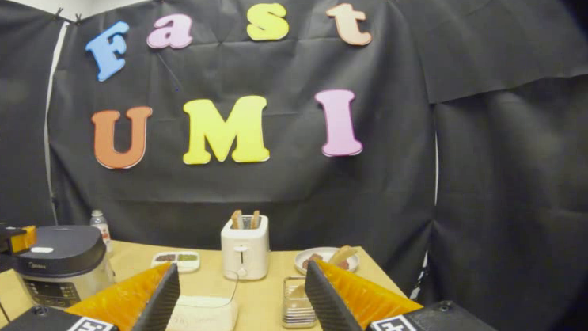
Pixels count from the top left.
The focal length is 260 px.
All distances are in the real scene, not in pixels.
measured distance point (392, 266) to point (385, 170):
0.511m
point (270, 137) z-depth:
1.022m
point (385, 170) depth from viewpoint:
1.042m
